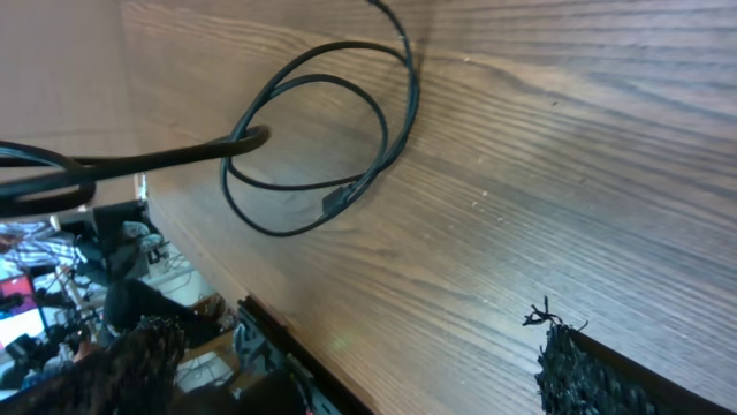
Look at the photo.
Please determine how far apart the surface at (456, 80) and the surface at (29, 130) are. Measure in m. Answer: 0.720 meters
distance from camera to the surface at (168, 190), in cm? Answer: 68.1 centimeters
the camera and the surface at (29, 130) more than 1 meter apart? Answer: no
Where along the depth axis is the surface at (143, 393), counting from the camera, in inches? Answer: 3.1 inches
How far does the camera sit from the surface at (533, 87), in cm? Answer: 21.4 centimeters
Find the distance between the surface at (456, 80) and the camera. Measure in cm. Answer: 24.5 centimeters
